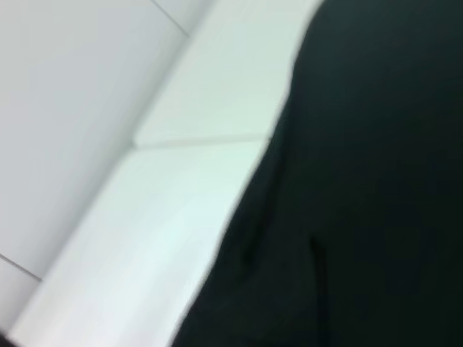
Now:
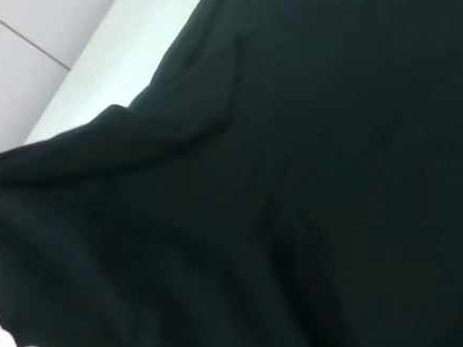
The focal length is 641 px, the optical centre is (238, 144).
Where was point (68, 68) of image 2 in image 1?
[39, 278]
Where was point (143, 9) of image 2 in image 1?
[136, 232]
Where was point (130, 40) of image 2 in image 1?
[118, 277]
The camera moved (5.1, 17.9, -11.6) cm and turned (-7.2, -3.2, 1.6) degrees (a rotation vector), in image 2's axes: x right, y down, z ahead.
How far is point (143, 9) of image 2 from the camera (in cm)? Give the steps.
Same point in image 1: (136, 232)
Lens distortion: small
With the camera's turn undone = (136, 232) rotated by (7.2, 3.2, -1.6) degrees = (175, 153)
Parallax in y = 153 - 9 = 144 px
Pixels from centre = 153 - 144 = 9 px
Depth = (focal length × move down - pixels from centre × move ahead) / parallax = (641 × 17.9 - 9 × (-11.6)) / 144 = (11473.9 - (-104.4)) / 144 = 11578.3 / 144 = 80.4 cm
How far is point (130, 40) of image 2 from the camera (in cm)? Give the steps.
Same point in image 1: (118, 277)
Lens distortion: small
With the camera's turn undone = (118, 277) rotated by (7.2, 3.2, -1.6) degrees = (159, 197)
Parallax in y = 197 - 40 = 157 px
Pixels from centre = 197 - 144 = 53 px
Depth = (focal length × move down - pixels from centre × move ahead) / parallax = (641 × 17.9 - 53 × (-11.6)) / 157 = (11473.9 - (-614.8)) / 157 = 12088.7 / 157 = 77.0 cm
